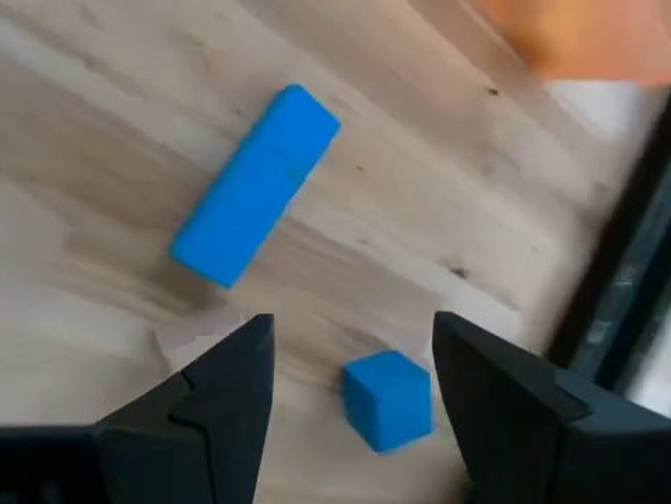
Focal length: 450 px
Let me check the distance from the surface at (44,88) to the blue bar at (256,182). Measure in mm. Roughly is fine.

74 mm

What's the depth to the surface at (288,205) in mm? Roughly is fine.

188 mm

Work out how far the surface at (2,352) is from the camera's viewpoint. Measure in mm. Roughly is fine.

149 mm

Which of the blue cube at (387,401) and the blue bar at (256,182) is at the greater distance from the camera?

The blue cube

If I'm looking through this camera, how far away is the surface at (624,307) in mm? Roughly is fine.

273 mm

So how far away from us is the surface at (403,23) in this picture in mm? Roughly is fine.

196 mm

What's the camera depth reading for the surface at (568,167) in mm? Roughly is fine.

261 mm

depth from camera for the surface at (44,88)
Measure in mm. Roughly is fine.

141 mm

